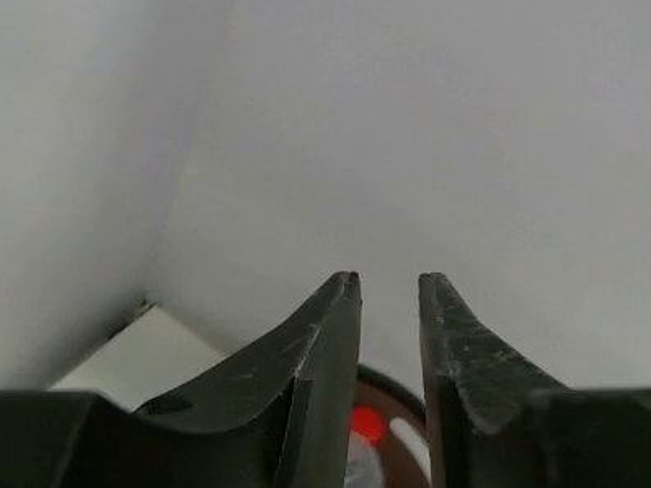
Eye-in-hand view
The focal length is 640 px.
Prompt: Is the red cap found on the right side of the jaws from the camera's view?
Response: Nope.

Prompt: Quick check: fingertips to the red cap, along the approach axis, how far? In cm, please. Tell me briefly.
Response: 10.0 centimeters ahead.

